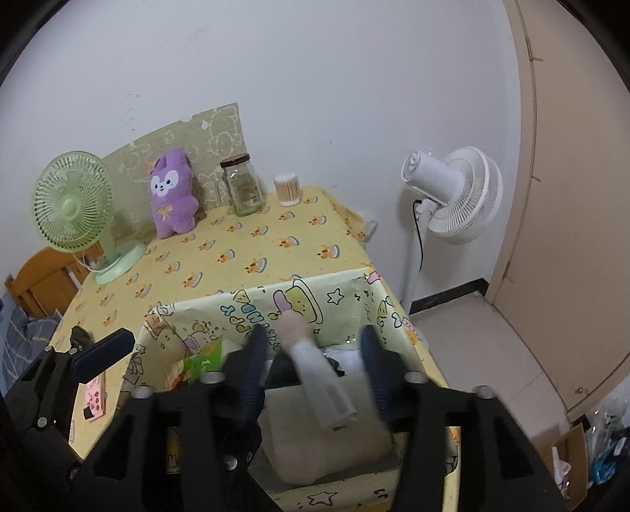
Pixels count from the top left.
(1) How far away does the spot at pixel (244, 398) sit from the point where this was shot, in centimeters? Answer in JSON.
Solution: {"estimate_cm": 7.5}
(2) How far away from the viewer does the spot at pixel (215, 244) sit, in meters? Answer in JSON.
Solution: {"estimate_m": 0.464}
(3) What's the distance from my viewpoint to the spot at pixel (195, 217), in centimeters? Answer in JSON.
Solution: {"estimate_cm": 61.8}
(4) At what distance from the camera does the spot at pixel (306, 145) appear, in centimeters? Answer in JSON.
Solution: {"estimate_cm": 59.6}
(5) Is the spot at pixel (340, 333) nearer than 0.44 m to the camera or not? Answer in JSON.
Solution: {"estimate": true}
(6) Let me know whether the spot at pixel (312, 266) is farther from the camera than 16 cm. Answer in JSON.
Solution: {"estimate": true}
